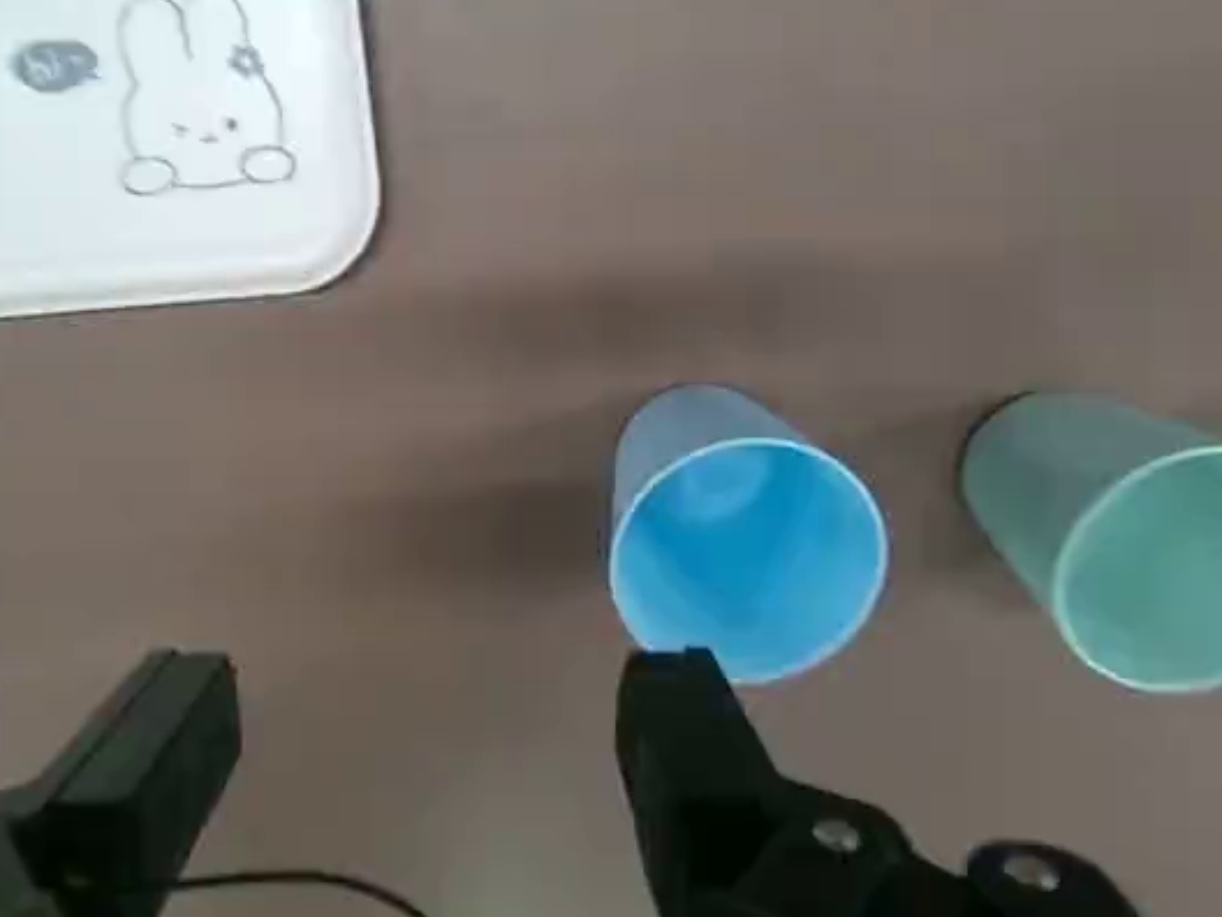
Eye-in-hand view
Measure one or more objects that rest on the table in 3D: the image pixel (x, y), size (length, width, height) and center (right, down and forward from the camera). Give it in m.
- blue plastic cup: [739, 538], [0.074, 0.073, 0.077], [0.034, 0.016, 0.298] m

